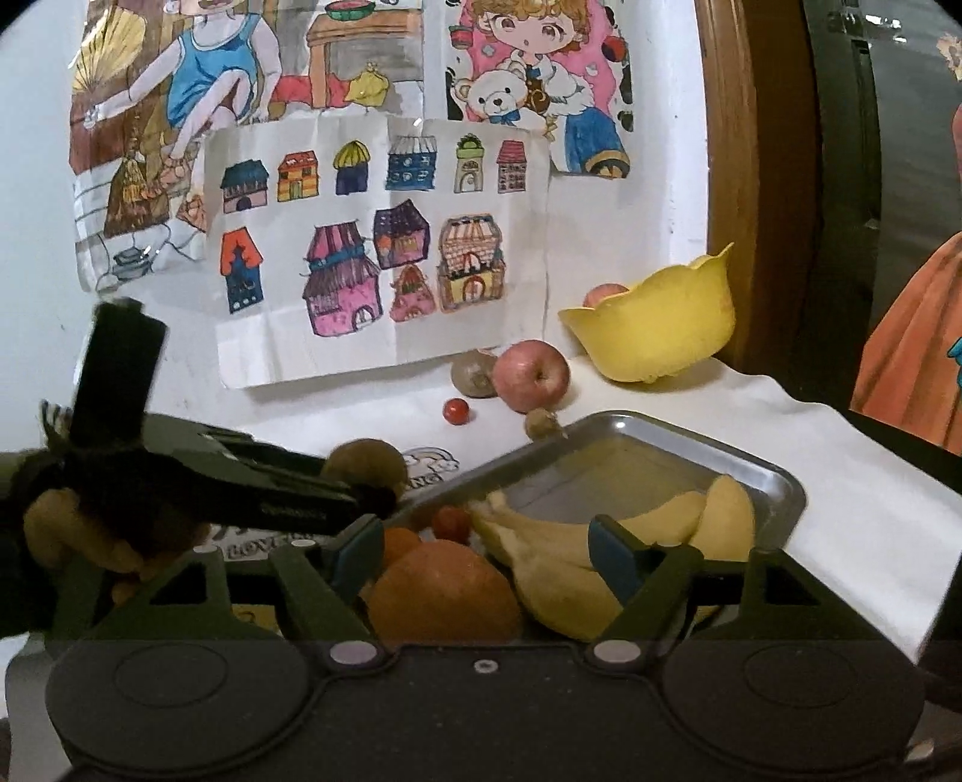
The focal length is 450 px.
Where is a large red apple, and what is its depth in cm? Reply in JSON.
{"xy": [533, 376], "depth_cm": 40.8}
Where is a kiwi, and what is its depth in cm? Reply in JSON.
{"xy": [472, 367], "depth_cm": 45.4}
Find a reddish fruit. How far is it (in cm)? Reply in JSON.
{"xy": [456, 408], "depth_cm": 41.4}
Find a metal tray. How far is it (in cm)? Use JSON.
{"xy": [619, 462], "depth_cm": 35.2}
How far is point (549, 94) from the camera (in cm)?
42.7
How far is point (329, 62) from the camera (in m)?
0.321
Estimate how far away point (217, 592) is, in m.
0.066
